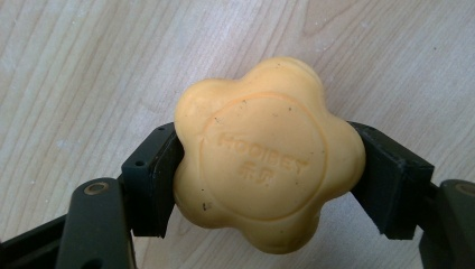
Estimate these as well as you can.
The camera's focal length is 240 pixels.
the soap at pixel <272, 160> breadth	5 cm.
